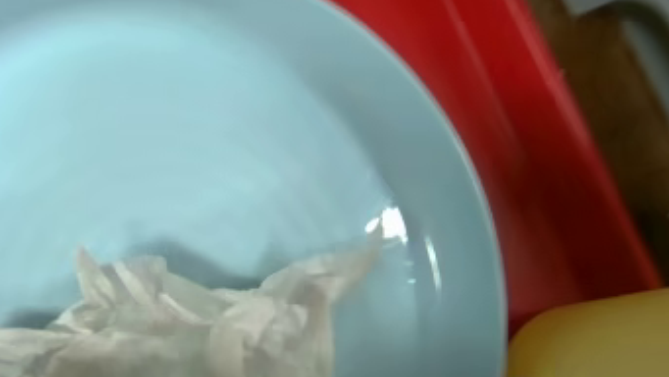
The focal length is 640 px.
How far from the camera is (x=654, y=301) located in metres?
0.164

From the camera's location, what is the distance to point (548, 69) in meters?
0.211

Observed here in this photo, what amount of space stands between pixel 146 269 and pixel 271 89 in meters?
0.064

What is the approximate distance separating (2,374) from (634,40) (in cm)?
23.3

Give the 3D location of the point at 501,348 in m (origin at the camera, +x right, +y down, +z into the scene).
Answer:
(0.045, 0.044, 0.183)

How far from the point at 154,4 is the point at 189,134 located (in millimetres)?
37

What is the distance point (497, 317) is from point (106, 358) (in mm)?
107

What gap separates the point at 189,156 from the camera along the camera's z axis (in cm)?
17.5

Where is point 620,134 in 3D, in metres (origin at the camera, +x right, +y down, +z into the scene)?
(0.098, -0.019, 0.238)

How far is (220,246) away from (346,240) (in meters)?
0.037

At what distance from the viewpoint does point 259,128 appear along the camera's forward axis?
18.4cm

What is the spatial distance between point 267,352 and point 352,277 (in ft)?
0.109

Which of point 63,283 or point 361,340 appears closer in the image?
point 63,283

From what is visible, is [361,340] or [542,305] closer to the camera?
[361,340]

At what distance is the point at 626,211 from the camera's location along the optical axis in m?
0.233

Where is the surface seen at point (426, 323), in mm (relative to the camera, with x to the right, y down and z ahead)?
(26, 39, 190)

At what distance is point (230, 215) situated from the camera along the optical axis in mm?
177

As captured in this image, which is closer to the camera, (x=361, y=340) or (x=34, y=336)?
(x=34, y=336)

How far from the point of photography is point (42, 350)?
0.138m

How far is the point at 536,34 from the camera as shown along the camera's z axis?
0.693 ft

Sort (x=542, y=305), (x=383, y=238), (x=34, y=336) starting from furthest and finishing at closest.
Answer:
(x=542, y=305) > (x=383, y=238) > (x=34, y=336)

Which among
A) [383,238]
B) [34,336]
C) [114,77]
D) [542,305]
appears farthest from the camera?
[542,305]

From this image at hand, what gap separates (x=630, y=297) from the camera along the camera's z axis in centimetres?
17.7
